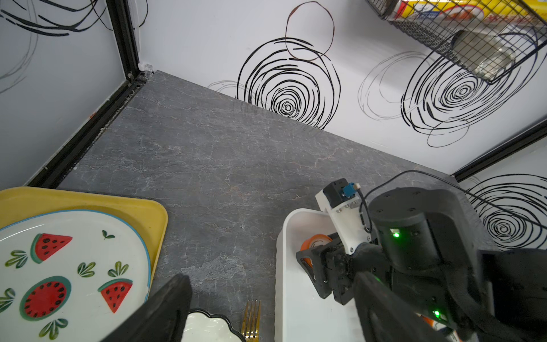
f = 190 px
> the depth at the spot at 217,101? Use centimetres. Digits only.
53.2
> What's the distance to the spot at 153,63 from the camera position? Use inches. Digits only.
20.6
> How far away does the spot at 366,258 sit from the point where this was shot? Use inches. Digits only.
9.3
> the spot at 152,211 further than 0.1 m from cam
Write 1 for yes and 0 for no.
1
